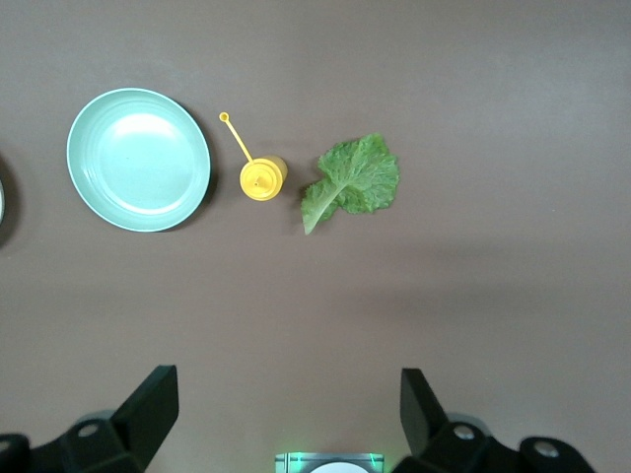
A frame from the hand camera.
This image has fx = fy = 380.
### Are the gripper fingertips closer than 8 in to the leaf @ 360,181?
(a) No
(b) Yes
a

